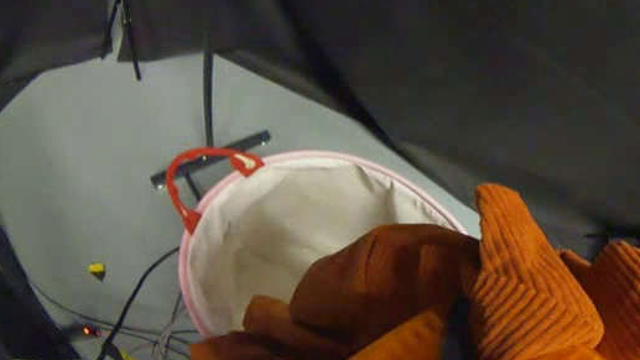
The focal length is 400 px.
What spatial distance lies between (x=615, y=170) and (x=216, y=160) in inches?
38.44

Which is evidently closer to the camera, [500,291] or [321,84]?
[500,291]

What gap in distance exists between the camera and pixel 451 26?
61.2 cm

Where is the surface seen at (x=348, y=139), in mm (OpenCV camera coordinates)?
(78, -126, 1090)

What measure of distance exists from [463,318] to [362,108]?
36.83 inches

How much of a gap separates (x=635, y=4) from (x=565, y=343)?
587mm

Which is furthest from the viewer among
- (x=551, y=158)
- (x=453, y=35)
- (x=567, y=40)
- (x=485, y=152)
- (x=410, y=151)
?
(x=410, y=151)

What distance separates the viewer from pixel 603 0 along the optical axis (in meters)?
0.408

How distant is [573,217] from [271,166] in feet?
2.621

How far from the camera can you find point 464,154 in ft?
2.888

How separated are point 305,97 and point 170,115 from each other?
39.2 cm

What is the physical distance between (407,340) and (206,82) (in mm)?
659

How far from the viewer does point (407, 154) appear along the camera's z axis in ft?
3.370

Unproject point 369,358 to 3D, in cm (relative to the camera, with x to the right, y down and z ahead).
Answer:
(0.9, 5.9, 10.6)

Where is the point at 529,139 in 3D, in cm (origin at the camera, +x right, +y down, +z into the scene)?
(42.5, -9.1, 72.5)

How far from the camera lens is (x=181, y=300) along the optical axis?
88.1 cm

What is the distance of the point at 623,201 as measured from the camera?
2.391ft

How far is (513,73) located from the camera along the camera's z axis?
61.6 cm

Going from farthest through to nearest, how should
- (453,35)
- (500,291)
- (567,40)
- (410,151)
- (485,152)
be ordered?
(410,151) → (485,152) → (453,35) → (567,40) → (500,291)

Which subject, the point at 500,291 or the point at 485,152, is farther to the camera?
the point at 485,152

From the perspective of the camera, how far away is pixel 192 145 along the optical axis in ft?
3.331

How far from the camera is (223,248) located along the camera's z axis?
54.4 centimetres

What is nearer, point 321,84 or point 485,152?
point 485,152
